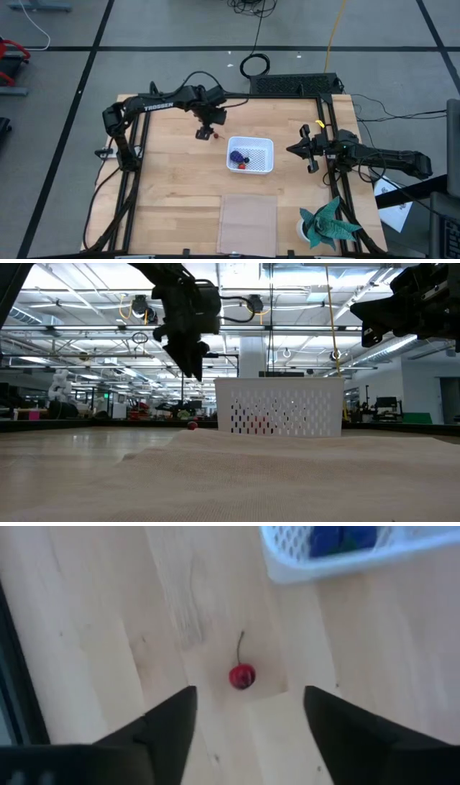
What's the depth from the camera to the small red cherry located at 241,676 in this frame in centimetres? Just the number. 21.0
